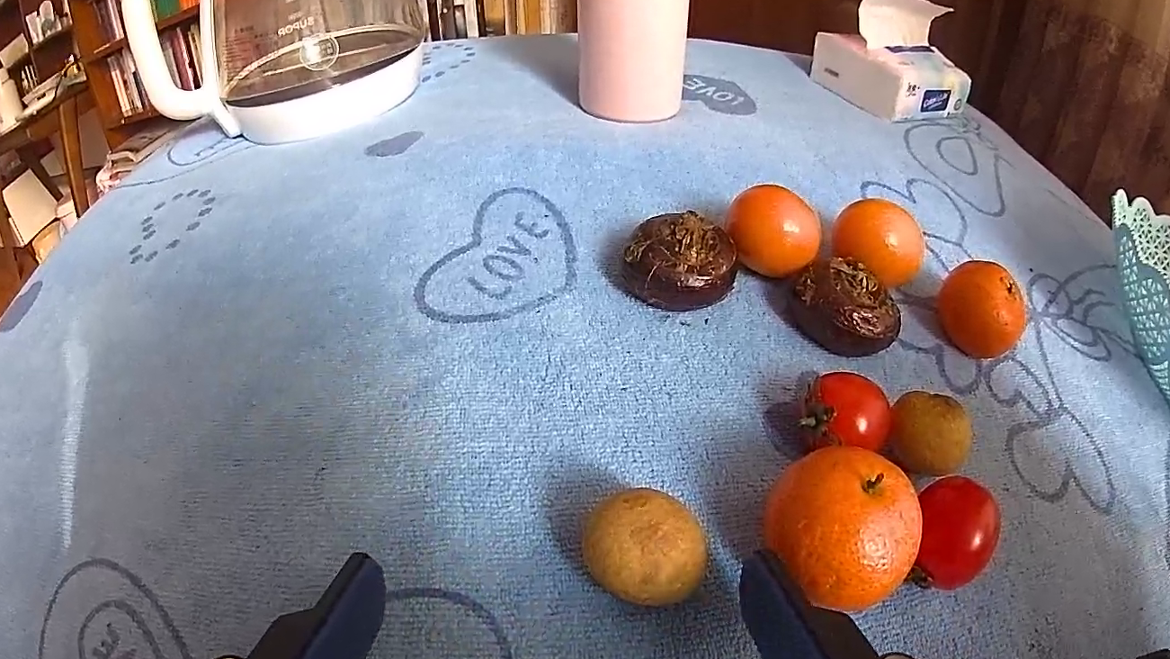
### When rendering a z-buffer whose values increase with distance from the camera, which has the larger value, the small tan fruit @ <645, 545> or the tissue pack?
the tissue pack

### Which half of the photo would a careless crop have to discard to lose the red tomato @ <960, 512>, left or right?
right

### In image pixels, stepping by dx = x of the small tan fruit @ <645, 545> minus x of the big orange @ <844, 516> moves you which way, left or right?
left

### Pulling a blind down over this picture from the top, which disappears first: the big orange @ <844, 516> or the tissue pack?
the tissue pack

